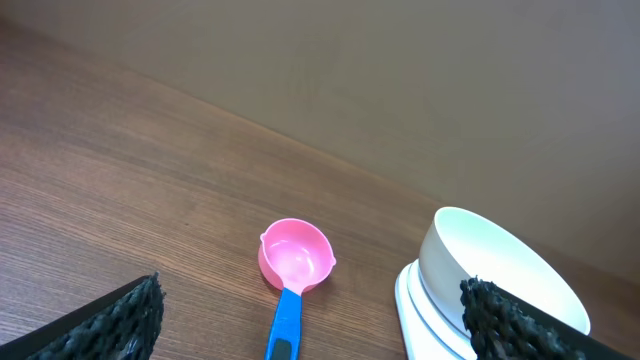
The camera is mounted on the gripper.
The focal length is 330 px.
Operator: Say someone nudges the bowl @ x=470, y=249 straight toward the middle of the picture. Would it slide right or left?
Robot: Left.
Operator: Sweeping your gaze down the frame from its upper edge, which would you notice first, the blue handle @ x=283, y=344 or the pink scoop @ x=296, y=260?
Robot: The pink scoop.
